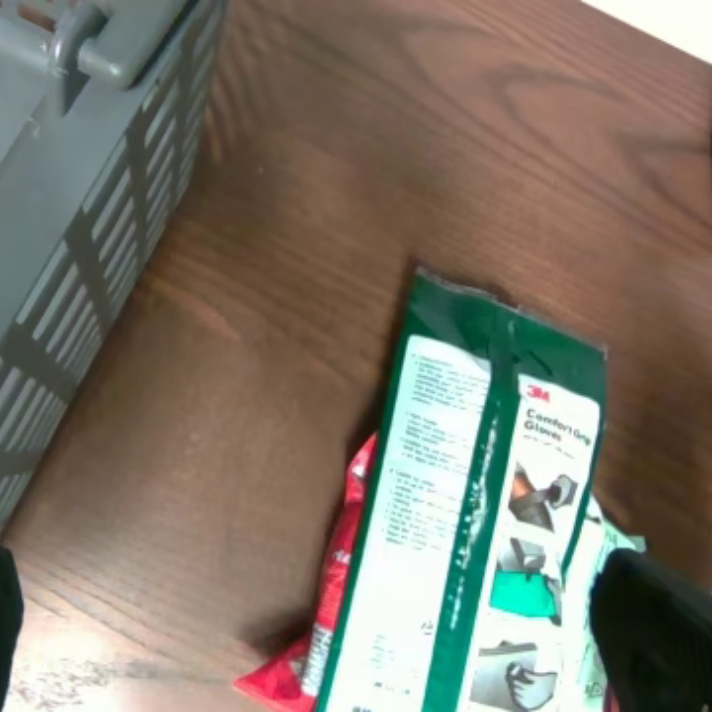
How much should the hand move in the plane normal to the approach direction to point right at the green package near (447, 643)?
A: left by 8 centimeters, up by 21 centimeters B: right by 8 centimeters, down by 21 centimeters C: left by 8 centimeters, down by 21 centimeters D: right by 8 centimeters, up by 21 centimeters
B
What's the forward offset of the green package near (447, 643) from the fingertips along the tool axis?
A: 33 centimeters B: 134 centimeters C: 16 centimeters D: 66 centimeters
C
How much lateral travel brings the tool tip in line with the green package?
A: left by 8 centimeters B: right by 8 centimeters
B
